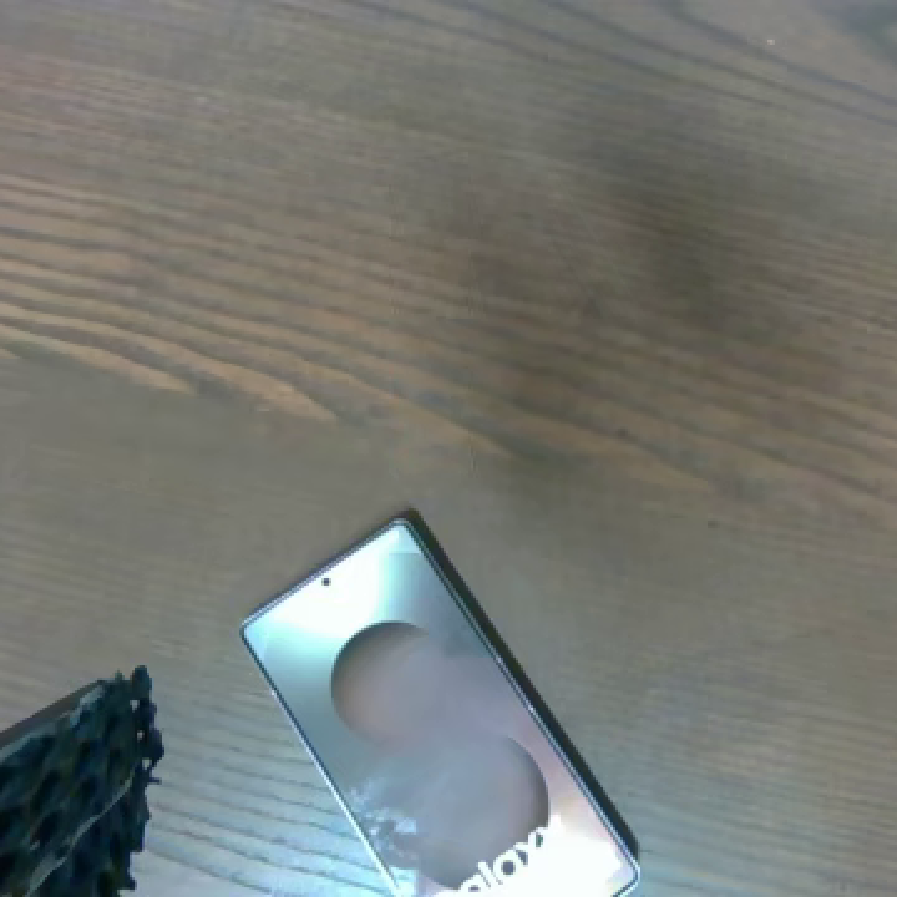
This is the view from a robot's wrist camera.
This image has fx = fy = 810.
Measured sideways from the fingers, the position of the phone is twenty-nine millimetres left.
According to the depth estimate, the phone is three hundred one millimetres from the camera.
